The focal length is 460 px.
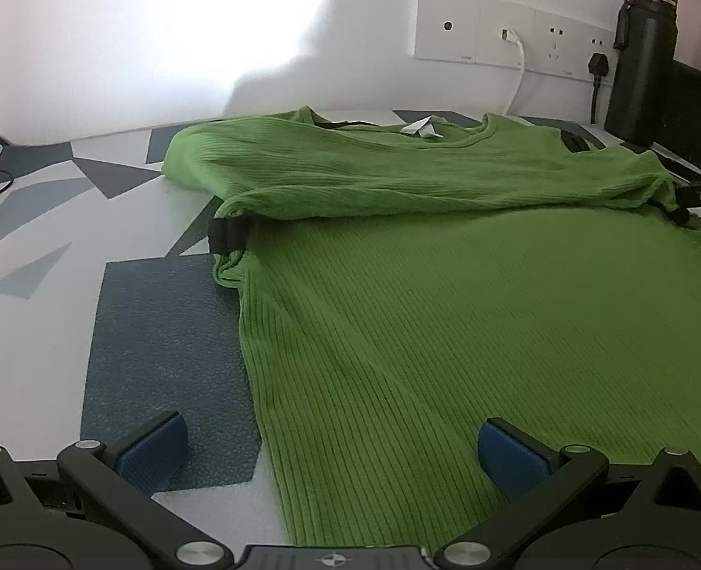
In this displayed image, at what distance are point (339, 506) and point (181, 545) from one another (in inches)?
3.03

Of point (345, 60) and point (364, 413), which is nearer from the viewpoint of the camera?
point (364, 413)

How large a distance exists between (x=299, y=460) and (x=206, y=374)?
0.058 meters

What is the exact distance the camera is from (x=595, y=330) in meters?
0.203

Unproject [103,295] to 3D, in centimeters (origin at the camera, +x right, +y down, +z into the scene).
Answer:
(-12.6, 0.4, 20.9)

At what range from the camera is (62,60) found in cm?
36.9

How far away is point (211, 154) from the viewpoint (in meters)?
0.280

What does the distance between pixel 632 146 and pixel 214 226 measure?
1.887 feet

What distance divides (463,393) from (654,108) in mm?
604

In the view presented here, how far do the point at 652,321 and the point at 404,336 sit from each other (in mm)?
147

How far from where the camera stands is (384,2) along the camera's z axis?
0.440 metres

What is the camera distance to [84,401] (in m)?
0.155

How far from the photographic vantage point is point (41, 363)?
168 mm

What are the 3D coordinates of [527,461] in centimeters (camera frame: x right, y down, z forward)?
(4.7, 4.5, 10.6)

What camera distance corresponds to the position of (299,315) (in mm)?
195

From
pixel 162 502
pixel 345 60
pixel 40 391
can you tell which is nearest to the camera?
pixel 162 502

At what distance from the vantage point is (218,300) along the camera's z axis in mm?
212

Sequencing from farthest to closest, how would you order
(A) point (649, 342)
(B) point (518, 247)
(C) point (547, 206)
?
(C) point (547, 206) > (B) point (518, 247) > (A) point (649, 342)

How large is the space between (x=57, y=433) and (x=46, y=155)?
1.226 ft

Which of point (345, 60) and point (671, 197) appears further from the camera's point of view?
point (345, 60)

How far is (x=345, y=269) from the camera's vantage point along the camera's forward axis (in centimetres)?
22.9

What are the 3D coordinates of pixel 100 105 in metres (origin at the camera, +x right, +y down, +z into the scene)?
(-0.268, -0.200, 0.413)

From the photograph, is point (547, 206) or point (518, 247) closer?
point (518, 247)
